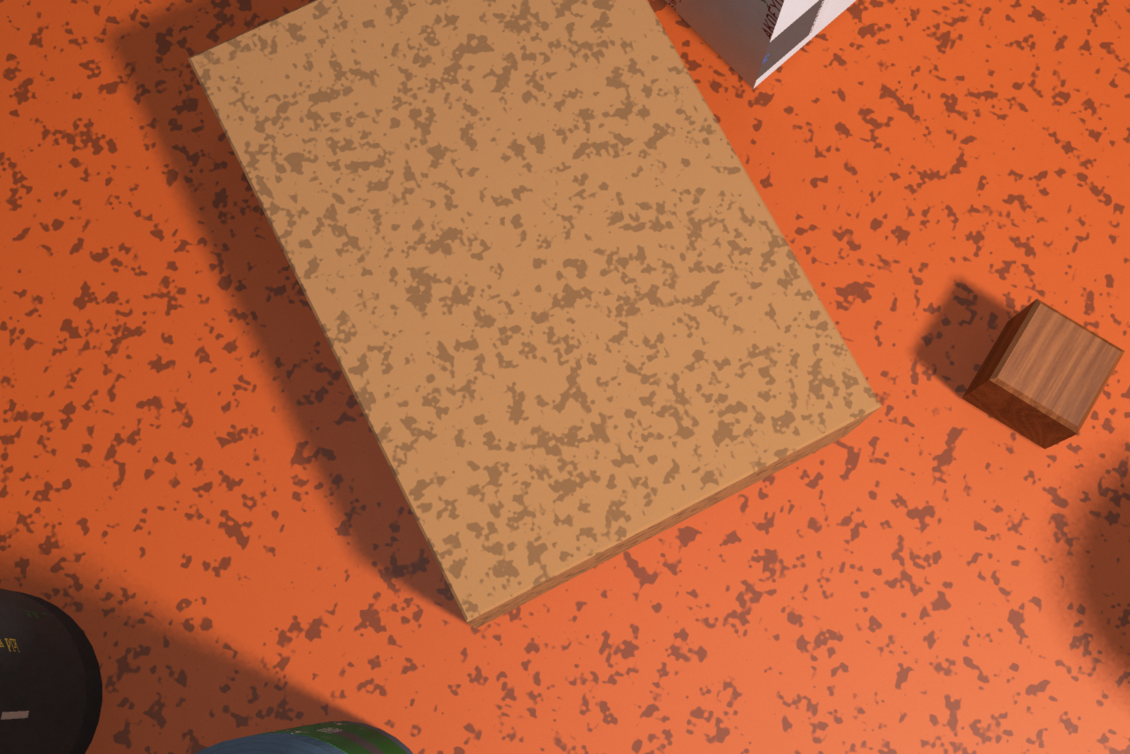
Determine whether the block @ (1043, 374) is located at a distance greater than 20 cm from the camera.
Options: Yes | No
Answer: Yes
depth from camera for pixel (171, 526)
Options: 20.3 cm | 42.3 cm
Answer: 42.3 cm
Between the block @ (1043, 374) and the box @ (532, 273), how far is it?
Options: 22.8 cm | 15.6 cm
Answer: 15.6 cm
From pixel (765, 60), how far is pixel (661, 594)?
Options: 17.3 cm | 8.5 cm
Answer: 17.3 cm
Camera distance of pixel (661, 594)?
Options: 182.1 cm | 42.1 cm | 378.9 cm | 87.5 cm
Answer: 42.1 cm
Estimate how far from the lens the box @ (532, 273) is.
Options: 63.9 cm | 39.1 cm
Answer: 39.1 cm
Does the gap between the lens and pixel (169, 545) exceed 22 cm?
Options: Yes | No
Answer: Yes
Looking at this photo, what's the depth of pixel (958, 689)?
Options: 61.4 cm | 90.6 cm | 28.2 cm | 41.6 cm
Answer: 41.6 cm
